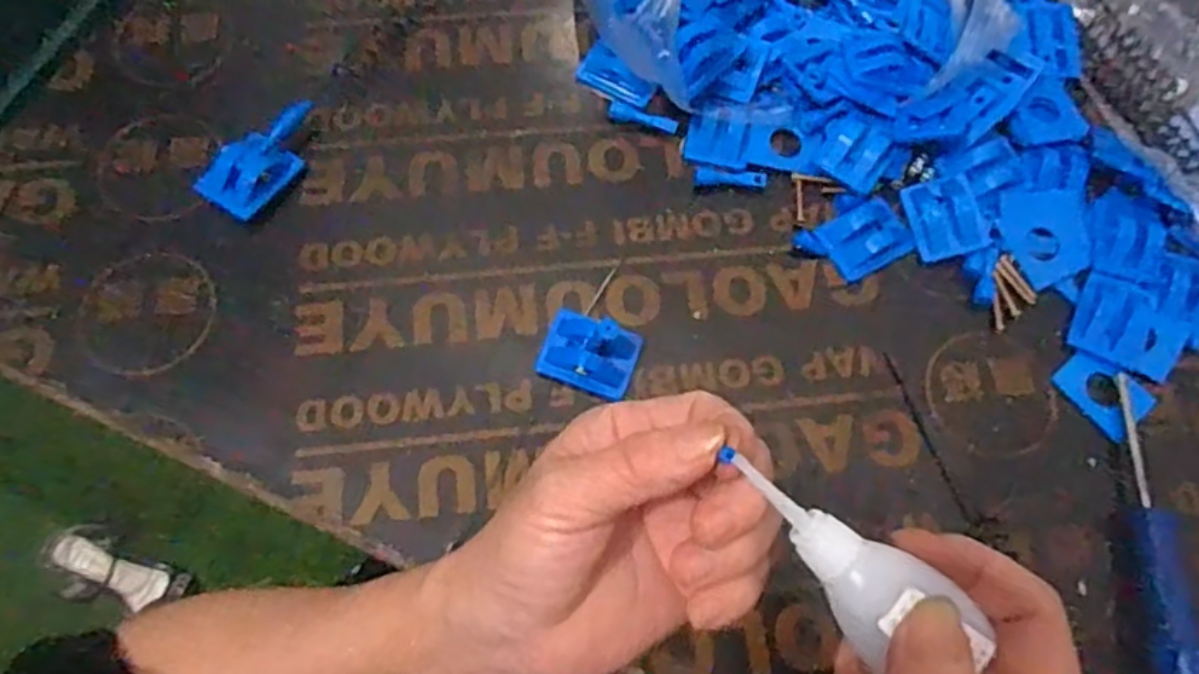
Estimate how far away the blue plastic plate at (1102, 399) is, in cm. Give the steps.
Edges: (1070, 355), (1140, 423)
Physical size ≈ 4.8 cm
Size in the image = √((1140 - 1070)² + (423 - 355)²) = 98 px
Focal length ≈ 820 px
Distance from the camera = focal length × physical size / size in the image = 820 × 4.8 / 98 = 40.2 cm
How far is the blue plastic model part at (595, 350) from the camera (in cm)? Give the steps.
Edges: (544, 336), (635, 372)
Physical size ≈ 4.7 cm
Size in the image = √((635 - 544)² + (372 - 336)²) = 98 px
Distance from the camera = focal length × physical size / size in the image = 820 × 4.7 / 98 = 39.3 cm
